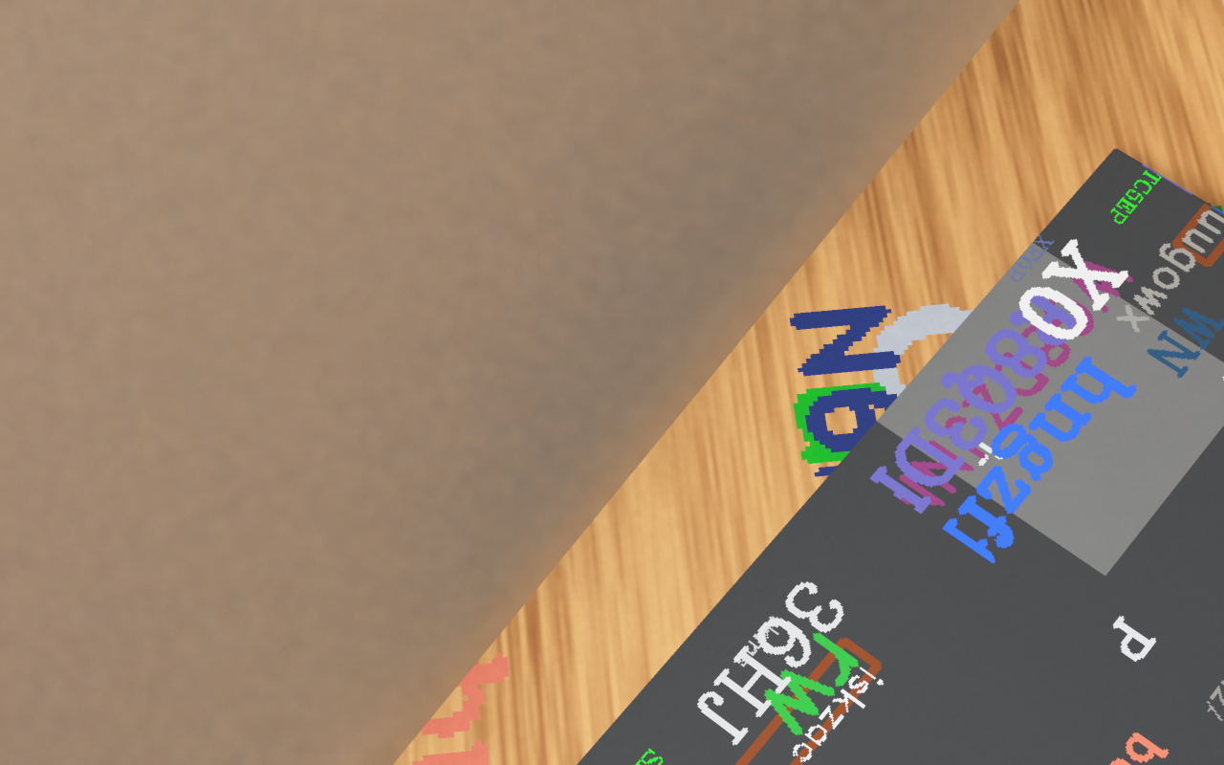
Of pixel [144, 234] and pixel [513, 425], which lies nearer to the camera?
Pixel [144, 234].

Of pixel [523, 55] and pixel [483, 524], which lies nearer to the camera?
Pixel [523, 55].

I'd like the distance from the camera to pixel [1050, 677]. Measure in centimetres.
31.1 centimeters.

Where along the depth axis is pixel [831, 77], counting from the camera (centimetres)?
32.7 centimeters.

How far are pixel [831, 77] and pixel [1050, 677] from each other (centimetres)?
9.1 centimeters.

